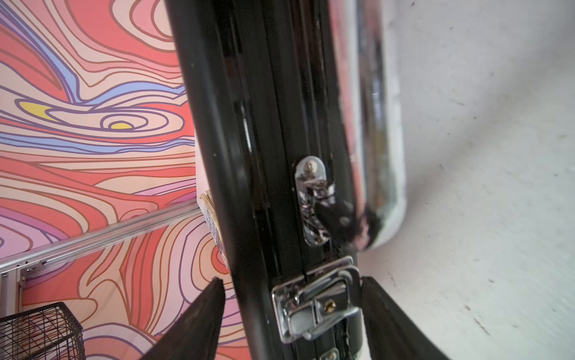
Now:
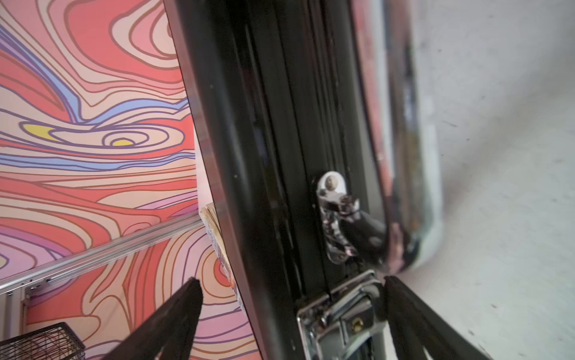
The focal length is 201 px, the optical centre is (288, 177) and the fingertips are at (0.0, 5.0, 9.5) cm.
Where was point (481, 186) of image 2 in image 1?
[486, 164]
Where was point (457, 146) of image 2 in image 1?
[463, 124]
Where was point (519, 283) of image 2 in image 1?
[517, 257]
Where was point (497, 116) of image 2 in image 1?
[505, 94]
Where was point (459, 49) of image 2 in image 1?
[470, 27]
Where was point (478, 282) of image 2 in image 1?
[477, 258]
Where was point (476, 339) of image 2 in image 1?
[472, 314]
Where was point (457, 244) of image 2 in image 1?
[458, 221]
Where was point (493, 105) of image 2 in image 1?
[502, 84]
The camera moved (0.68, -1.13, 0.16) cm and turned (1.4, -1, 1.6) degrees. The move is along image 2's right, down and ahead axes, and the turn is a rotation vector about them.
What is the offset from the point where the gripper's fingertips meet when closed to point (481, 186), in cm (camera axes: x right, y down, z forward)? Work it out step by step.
In image 1: (486, 164)
Lens distortion: small
With the camera's turn undone = (486, 164) rotated by (-1.4, 1, -1.6) degrees = (492, 163)
Disparity in y = 163 − 186 = -23 px
Pixels from centre = 163 − 177 = -14 px
Depth = (focal length × move down − pixels from centre × move ahead) / disparity = (201 × (-1.13) − (-14) × 0.16) / (-23) = (-227.13 − (-2.24)) / (-23) = -224.89 / (-23) = 9.8 cm
Right of the camera = (x − centre x) × depth / focal length = (481 − 288) × 9.8 / 201 = 9.4 cm
Down from the camera = (y − centre y) × depth / focal length = (186 − 177) × 9.8 / 201 = 0.4 cm
Offset = (right, down, depth) − fingertips = (9.4, 0.4, 9.8) − (0.0, 5.0, 9.5) = (9.4, -4.6, 0.3) cm
Between the fingers? no
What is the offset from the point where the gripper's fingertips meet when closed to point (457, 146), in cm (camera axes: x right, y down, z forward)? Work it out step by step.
In image 1: (463, 124)
Lens distortion: small
With the camera's turn undone = (463, 124) rotated by (-1.4, 1, -1.6) degrees = (467, 124)
Disparity in y = 124 − 146 = -22 px
Pixels from centre = 124 − 177 = -53 px
Depth = (focal length × move down − pixels from centre × move ahead) / disparity = (201 × (-1.13) − (-53) × 0.16) / (-22) = (-227.13 − (-8.48)) / (-22) = -218.65 / (-22) = 9.9 cm
Right of the camera = (x − centre x) × depth / focal length = (457 − 288) × 9.9 / 201 = 8.3 cm
Down from the camera = (y − centre y) × depth / focal length = (146 − 177) × 9.9 / 201 = -1.5 cm
Offset = (right, down, depth) − fingertips = (8.3, -1.5, 9.9) − (0.0, 5.0, 9.5) = (8.3, -6.5, 0.4) cm
Between the fingers? no
